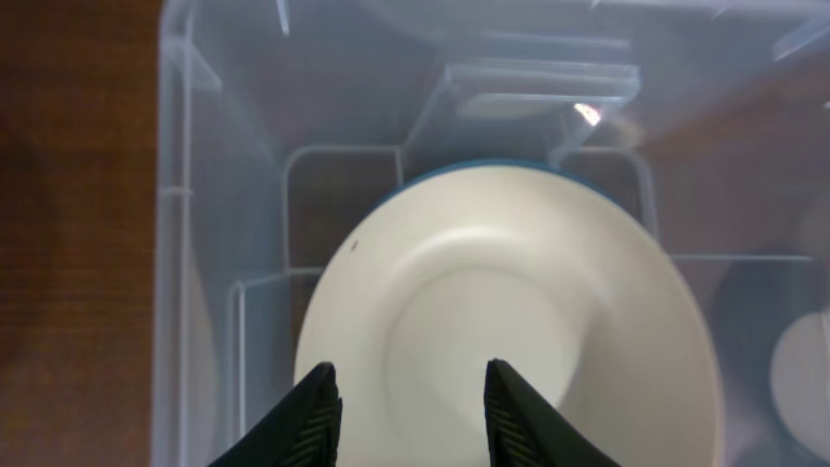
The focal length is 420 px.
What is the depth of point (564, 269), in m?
0.238
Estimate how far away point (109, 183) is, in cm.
23.7
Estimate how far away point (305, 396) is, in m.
0.076
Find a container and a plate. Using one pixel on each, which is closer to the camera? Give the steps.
Container: at (438, 95), depth ≈ 19.9 cm
Plate: at (499, 266), depth ≈ 24.3 cm
Comparison: 19.9 < 24.3
Answer: container
